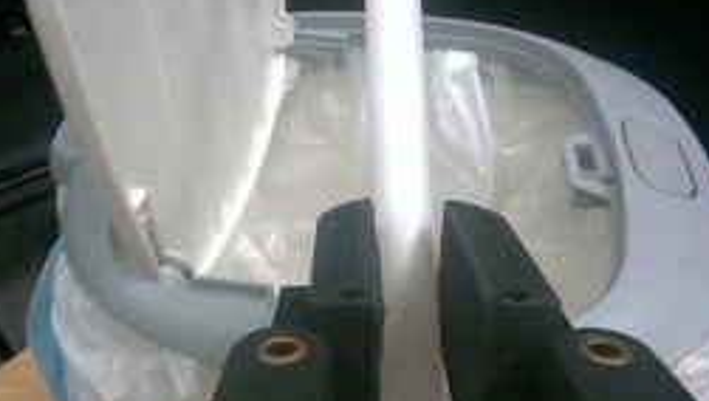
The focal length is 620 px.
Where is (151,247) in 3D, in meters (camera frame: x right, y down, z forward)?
(-0.051, 0.012, 0.152)

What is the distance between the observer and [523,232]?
260mm

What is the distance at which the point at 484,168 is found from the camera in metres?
0.285

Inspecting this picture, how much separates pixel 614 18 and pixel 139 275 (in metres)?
1.296

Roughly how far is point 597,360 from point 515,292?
1.4 cm

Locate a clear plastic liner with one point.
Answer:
(317, 165)

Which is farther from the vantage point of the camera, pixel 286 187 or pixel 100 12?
pixel 286 187

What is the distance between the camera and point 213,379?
0.151 meters

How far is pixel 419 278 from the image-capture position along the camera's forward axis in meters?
0.103

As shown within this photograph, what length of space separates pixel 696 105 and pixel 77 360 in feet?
4.490

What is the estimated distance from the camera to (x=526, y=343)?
3.01 inches

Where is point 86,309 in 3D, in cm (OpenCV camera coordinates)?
(-7.3, 3.0, 16.6)

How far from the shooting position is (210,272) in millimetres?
184

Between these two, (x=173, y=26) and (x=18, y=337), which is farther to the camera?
(x=18, y=337)

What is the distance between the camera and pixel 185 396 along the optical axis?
0.153 metres

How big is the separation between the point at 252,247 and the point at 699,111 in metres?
1.225

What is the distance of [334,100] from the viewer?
11.80 inches

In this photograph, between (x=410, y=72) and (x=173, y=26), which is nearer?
(x=410, y=72)
